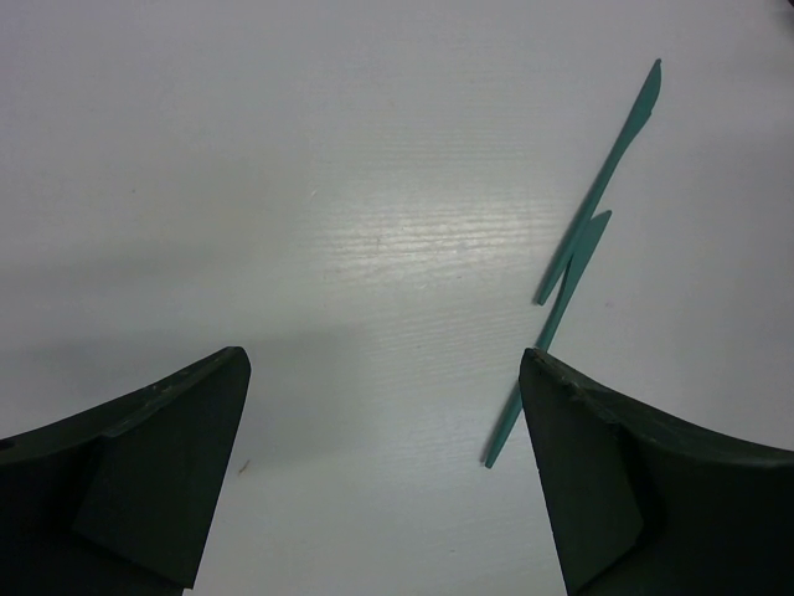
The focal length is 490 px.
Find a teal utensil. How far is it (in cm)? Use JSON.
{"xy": [649, 93], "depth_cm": 32.6}
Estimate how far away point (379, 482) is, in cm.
29.9
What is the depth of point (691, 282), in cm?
34.6
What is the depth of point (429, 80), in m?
0.289
